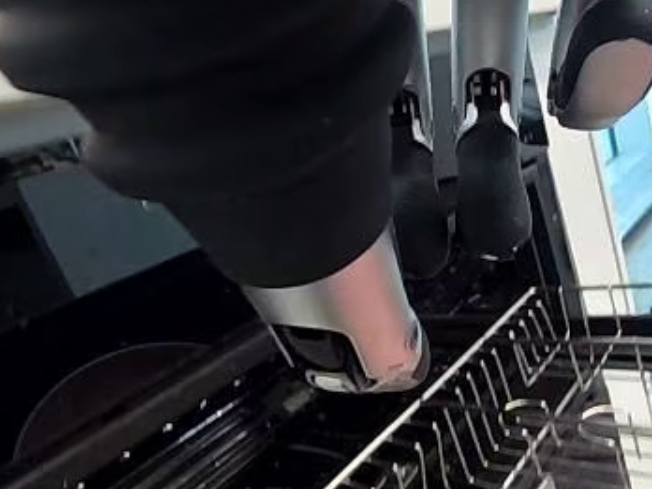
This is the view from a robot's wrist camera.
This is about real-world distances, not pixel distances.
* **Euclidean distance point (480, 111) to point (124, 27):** 11.6cm
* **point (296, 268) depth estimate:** 7.2cm
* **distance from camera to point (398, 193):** 13.2cm
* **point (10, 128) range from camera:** 17.2cm
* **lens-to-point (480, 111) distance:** 14.9cm
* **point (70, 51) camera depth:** 5.3cm
